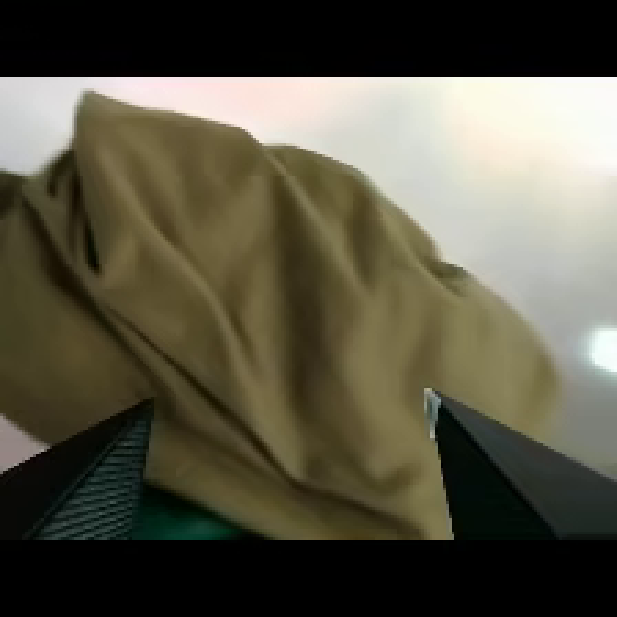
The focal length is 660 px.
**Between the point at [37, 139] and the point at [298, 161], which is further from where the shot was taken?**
The point at [298, 161].

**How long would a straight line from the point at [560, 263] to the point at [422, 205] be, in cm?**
9.9 cm.

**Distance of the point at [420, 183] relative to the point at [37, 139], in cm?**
18.7 cm.

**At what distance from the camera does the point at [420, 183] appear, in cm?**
34.5 cm.

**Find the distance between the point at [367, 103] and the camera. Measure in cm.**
33.0 cm.

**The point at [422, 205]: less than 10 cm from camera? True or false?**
False.

